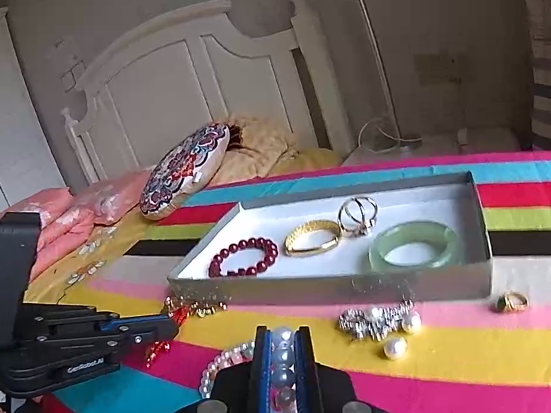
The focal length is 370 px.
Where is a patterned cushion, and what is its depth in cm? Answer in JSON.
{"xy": [191, 165], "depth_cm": 100.0}
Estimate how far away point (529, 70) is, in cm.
80.9
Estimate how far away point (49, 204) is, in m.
1.221
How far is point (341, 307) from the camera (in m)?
0.286
